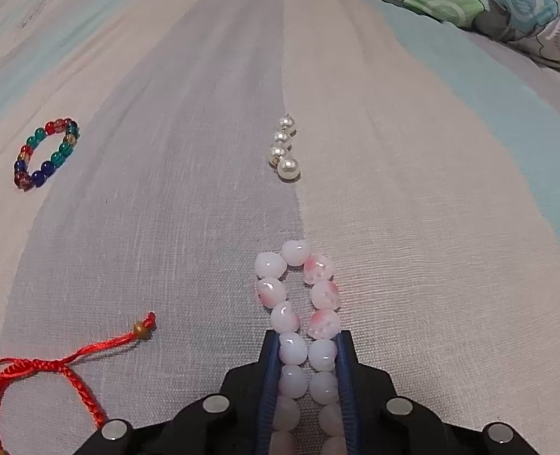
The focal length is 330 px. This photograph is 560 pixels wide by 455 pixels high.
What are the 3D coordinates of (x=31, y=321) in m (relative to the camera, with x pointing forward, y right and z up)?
(0.120, -0.118, -0.039)

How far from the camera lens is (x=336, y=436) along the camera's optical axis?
3.73 inches

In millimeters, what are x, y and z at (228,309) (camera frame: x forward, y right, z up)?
(127, -21, -32)

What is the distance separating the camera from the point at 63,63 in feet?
1.06

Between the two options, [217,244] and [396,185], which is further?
[396,185]

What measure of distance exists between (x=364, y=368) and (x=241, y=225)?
0.09 m

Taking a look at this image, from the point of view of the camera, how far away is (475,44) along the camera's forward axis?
39.2 centimetres

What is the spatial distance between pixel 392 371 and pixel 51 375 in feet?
0.46

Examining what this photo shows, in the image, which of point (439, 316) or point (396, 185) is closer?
point (439, 316)

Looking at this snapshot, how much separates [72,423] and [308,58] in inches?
12.41

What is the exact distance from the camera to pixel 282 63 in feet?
0.89

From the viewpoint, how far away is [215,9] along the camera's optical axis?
1.342 feet

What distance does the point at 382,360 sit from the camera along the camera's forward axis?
112mm

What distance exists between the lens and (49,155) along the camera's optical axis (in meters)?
0.20

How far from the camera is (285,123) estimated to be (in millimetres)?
202

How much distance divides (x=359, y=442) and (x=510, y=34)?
26.26 inches

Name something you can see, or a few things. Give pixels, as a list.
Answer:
- pink bead bracelet [303,320]
